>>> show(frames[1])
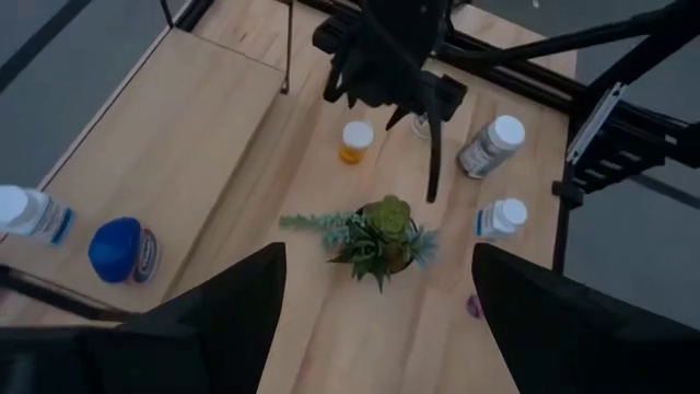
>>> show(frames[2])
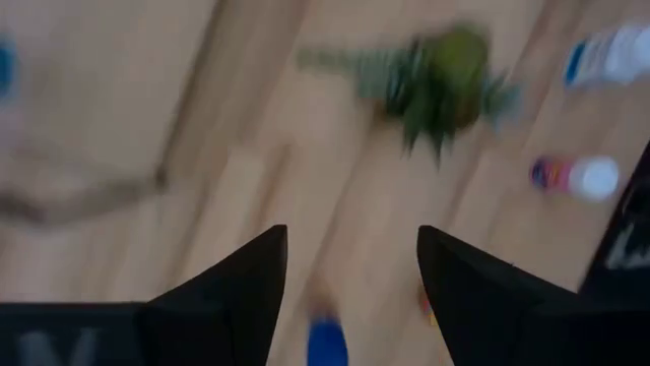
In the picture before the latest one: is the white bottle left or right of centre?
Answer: Left
